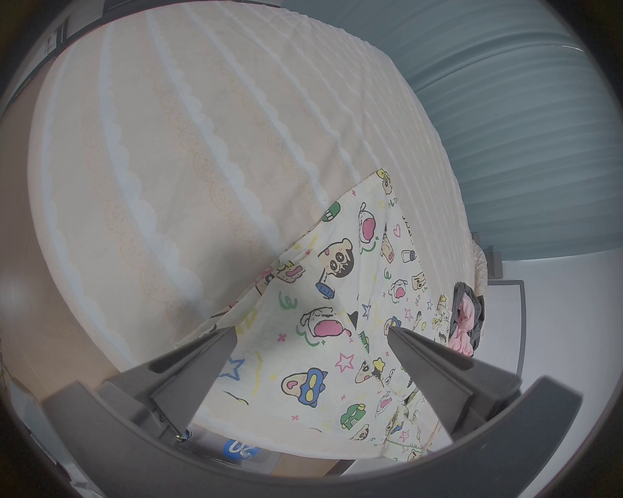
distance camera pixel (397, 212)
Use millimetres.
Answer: I'd say 264 mm.
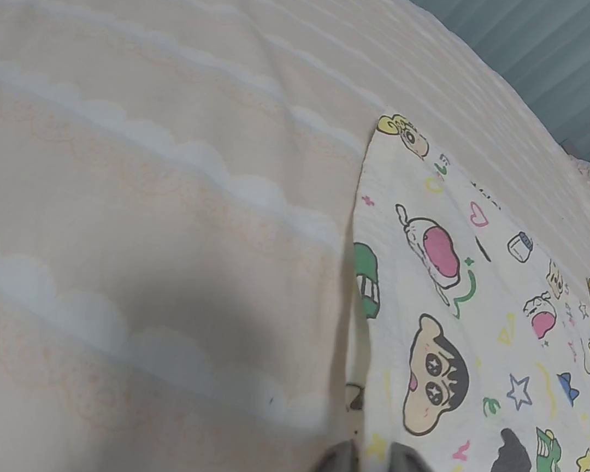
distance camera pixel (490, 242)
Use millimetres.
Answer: I'd say 183 mm.
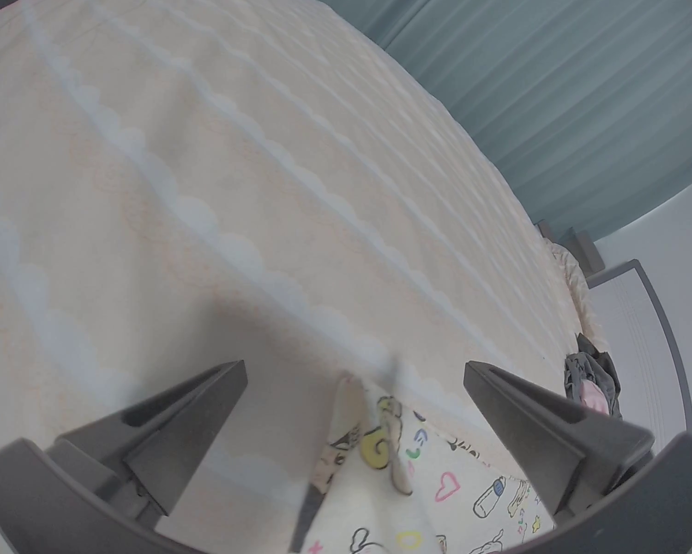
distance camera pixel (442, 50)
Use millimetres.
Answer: I'd say 724 mm.
